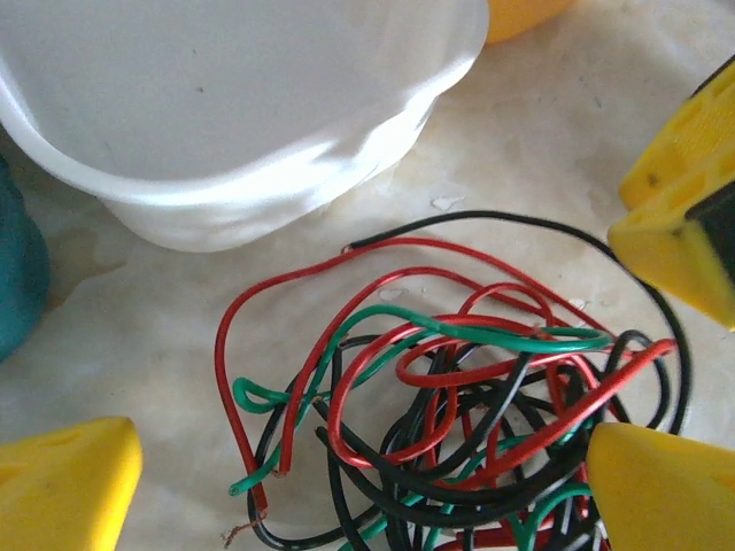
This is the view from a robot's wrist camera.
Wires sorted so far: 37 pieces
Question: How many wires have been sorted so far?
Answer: So far, 37 pieces of wire have been sorted.

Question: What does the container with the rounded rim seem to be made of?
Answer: It seems to be made of plastic.

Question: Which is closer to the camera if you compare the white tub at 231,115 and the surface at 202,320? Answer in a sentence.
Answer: The surface at 202,320 is closer to the camera.

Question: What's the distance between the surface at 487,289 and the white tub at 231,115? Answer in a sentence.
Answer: My estimate is 0.135 meters.

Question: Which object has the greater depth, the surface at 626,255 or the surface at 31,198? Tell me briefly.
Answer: The surface at 31,198, by depth.

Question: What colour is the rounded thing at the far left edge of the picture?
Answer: It is teal.

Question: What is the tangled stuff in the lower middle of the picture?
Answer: It is a messy bundle of insulated electrical wires.

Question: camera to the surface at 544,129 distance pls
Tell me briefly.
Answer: Roughly 0.228 meters from the viewpoint.

